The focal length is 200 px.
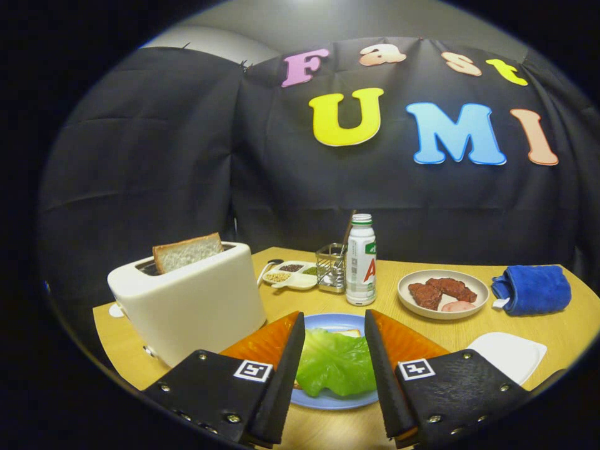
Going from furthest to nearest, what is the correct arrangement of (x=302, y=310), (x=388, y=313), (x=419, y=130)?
(x=419, y=130), (x=302, y=310), (x=388, y=313)

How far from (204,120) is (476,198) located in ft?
4.064

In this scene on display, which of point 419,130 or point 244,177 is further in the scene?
point 244,177

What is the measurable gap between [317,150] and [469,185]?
58.8 centimetres

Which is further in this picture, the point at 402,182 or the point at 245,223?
the point at 245,223

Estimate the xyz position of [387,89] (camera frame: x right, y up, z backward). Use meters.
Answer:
(0.316, 0.637, -0.590)

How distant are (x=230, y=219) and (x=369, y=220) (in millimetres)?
838

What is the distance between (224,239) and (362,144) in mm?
823

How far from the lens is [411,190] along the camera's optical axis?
1.994 feet

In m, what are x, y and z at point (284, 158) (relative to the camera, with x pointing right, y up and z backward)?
(-0.074, 0.327, -0.839)

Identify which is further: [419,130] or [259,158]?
[259,158]

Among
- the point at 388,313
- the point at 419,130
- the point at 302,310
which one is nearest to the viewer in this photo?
the point at 388,313

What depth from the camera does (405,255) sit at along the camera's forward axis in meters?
0.642

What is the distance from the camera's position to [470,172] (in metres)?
0.483

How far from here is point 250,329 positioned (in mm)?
283

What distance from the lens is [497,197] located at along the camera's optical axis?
1.428ft

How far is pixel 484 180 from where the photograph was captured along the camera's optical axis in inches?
17.99

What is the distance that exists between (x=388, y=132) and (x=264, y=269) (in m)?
0.675

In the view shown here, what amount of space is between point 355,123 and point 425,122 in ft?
0.874

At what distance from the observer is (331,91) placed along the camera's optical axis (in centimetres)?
71.3

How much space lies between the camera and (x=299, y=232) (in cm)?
84.9

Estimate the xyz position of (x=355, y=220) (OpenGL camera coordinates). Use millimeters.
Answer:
(103, 9, -369)

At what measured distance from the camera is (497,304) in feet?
0.746
